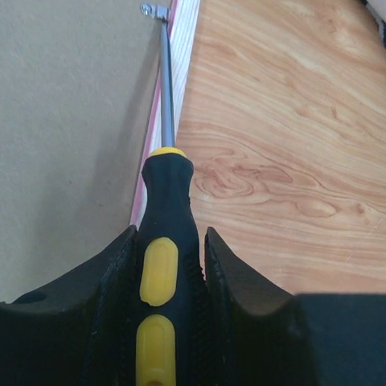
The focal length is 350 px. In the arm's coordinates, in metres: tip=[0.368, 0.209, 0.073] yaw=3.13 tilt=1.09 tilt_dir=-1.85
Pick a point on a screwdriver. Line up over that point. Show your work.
Screwdriver: pixel (167, 202)
Where the gripper would land: (139, 238)
Gap right in the image ≈ -0.011 m, after correcting for the viewing angle (in raw pixels, the point is right of the landing spot)
Gap up in the image ≈ 0.012 m
Image right, in the arm's axes = (cos(yaw), sin(yaw)) = (cos(3.13), sin(3.13)) = (-1.000, 0.012)
Image up, in the arm's axes = (-sin(yaw), cos(yaw)) = (-0.012, -1.000)
Move = gap right * image right + gap up * image up = -0.011 * (-1.000, 0.012) + 0.012 * (-0.012, -1.000) = (0.011, -0.012) m
Target = tip + move = (0.368, 0.209) + (0.011, -0.012) = (0.379, 0.197) m
Distance to move = sqrt(0.011^2 + (-0.012)^2) = 0.016 m
Lined up before moving (within 0.02 m)? 0.016 < 0.02, so yes
